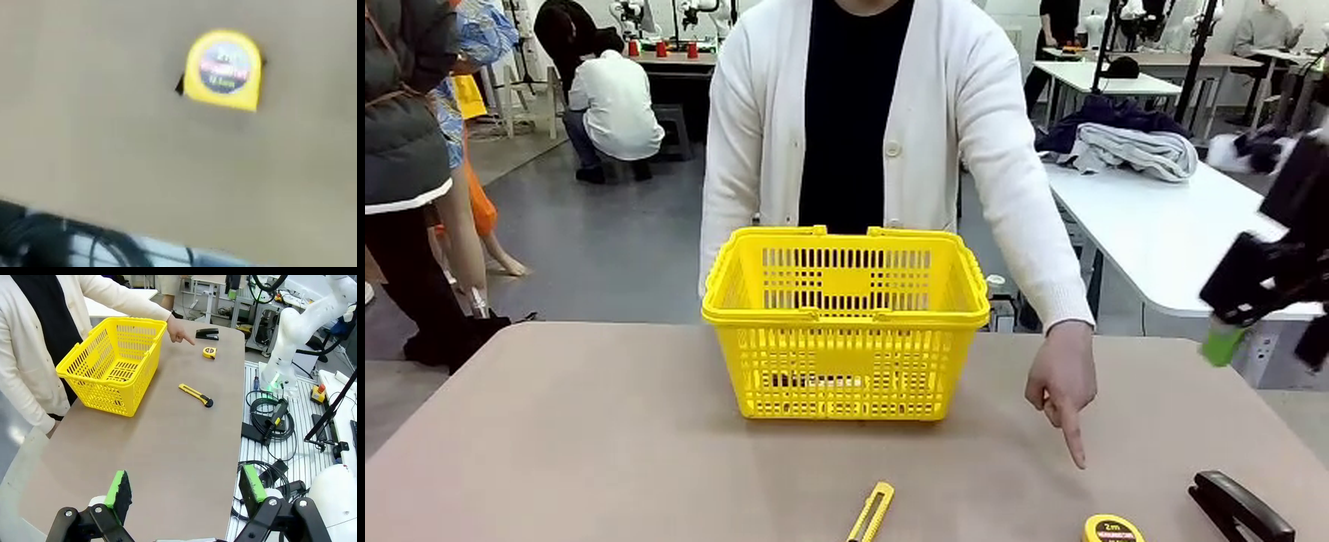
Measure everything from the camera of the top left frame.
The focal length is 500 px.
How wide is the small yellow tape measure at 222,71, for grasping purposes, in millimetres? 59
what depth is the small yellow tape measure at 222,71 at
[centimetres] 38.0
